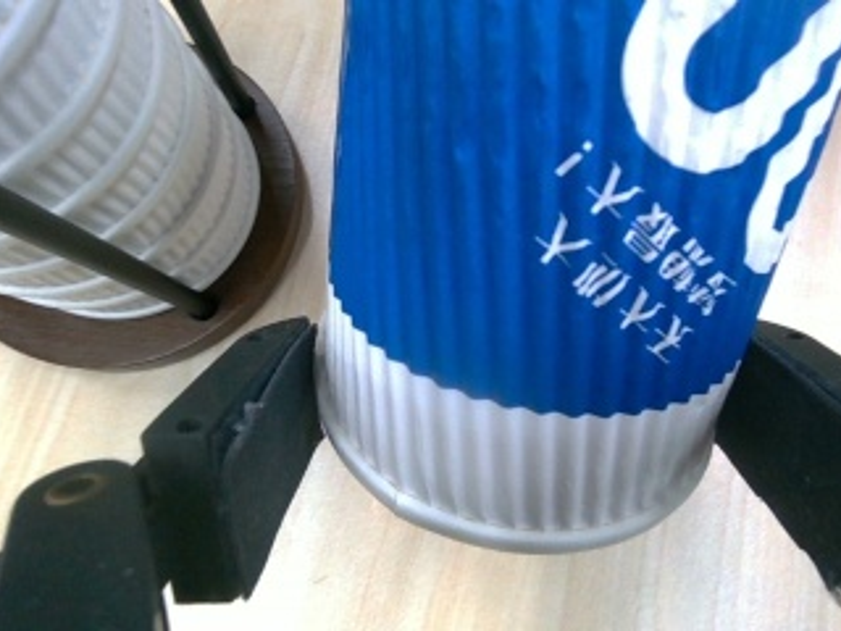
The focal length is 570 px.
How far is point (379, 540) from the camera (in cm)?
16.7
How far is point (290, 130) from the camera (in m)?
0.19
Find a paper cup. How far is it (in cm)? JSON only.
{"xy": [579, 138], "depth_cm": 4.8}
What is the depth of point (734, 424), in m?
0.08
